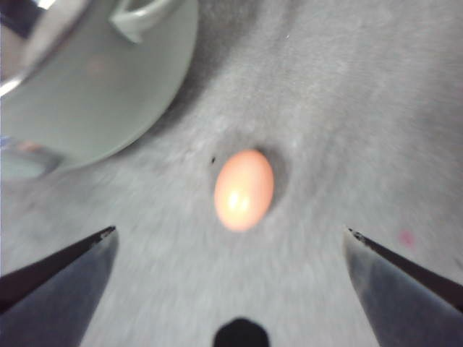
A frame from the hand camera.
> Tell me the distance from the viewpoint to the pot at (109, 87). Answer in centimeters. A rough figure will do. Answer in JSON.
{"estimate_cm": 20}
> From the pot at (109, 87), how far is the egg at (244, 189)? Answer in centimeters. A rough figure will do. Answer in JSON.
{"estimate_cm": 11}
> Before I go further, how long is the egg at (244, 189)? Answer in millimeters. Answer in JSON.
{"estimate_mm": 61}
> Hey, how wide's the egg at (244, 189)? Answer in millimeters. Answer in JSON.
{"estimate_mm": 43}
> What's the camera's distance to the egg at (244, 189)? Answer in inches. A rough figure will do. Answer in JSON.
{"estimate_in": 9}
